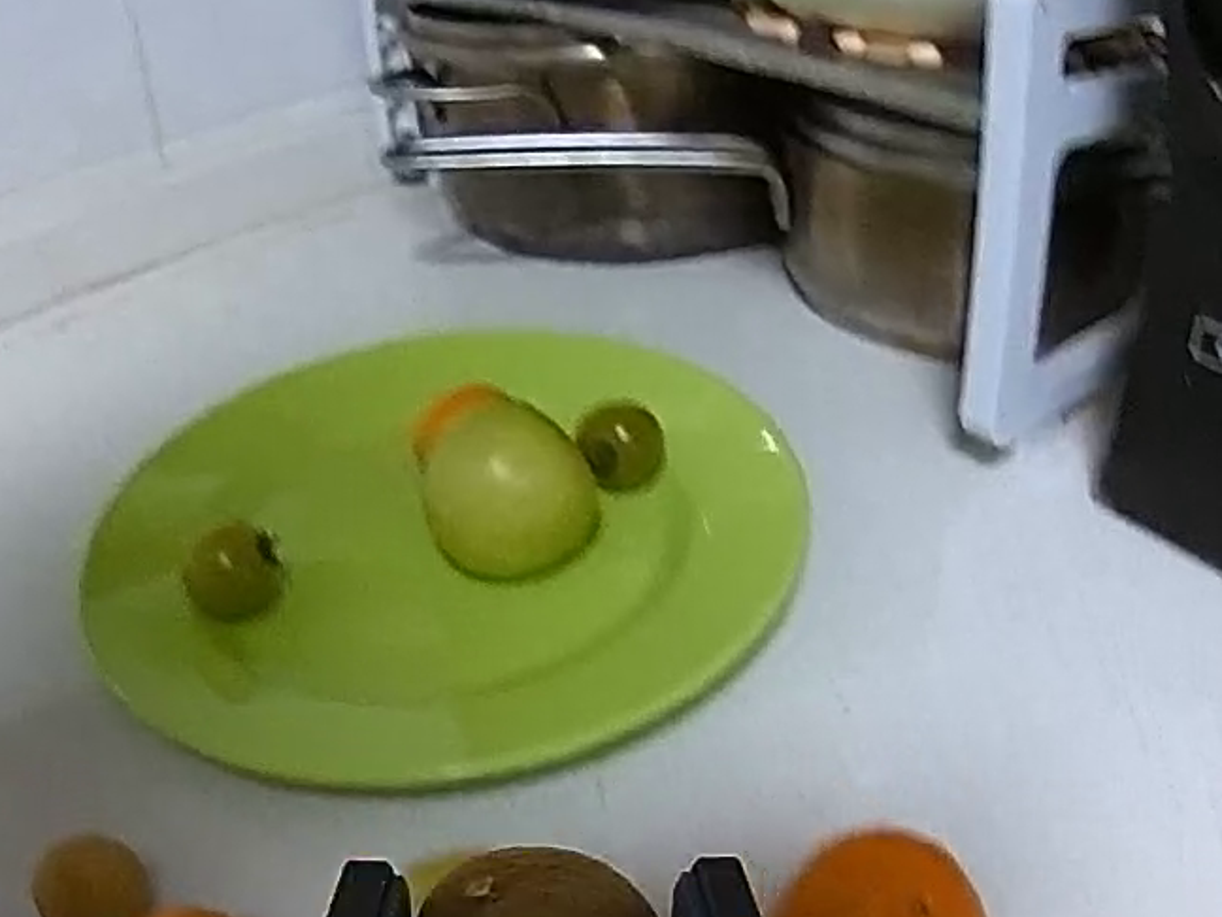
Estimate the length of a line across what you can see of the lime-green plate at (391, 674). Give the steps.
Real span: about 21.4 cm
Edge pixels: (84, 631), (807, 487)
Apparent span = sqrt((807 - 84)^2 + (631 - 487)^2) = 737 px
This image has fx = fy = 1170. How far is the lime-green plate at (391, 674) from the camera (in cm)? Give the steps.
Depth = focal length * real span / apparent span = 1170 * 21.4 / 737 = 34.0 cm
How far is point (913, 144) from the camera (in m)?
0.377
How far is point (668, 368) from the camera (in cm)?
39.7
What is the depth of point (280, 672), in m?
0.312
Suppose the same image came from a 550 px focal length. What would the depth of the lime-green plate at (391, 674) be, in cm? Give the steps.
Depth = focal length * real span / apparent span = 550 * 21.4 / 737 = 16.0 cm
